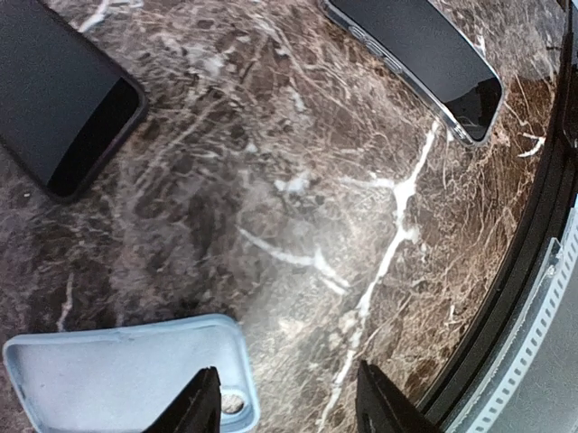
Prompt: Of the point at [278, 234] and the point at [524, 205], which sits deeper in the scene? Use a full sentence.
Response: Depth comparison of the point at [278, 234] and the point at [524, 205]: the farther is the point at [524, 205].

Prompt: does the point at [200, 327] sit further than 0.07 m away from the lens
Write 1 for yes and 0 for no.
Response: 1

Prompt: Between the point at [524, 205] and the point at [177, 271], what's the distance? Use a full sentence.
Response: Between the point at [524, 205] and the point at [177, 271], the distance is 0.262 m.

Prompt: What is the distance between the camera and the point at [177, 271]? Use a full sentence.
Response: Looking through the camera, the point at [177, 271] is about 0.151 m away.

Prompt: In this picture, how far from the camera is the point at [425, 67]? Use a full sentence.
Response: The distance between the lens and the point at [425, 67] is 0.169 m.

